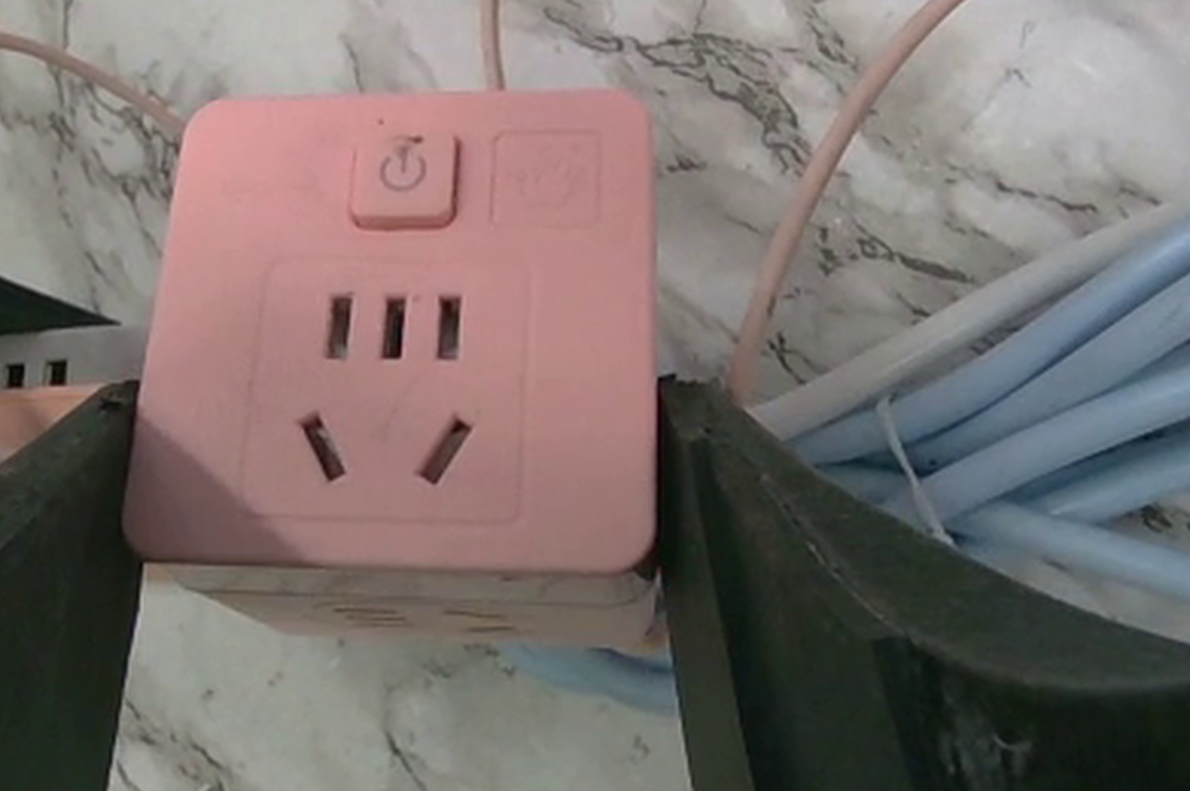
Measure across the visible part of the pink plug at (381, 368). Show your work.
Real span: about 5.7 cm
Opposite edges: (147, 368), (652, 368)
Apparent span = 652 - 147 = 505 px
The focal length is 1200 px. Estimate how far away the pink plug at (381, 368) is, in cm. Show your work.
Depth = focal length * real span / apparent span = 1200 * 5.7 / 505 = 13.5 cm
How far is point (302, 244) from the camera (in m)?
0.14
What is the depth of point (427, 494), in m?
0.13
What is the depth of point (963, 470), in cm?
18.8
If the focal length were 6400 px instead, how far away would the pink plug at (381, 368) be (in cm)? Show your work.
Depth = focal length * real span / apparent span = 6400 * 5.7 / 505 = 72.2 cm
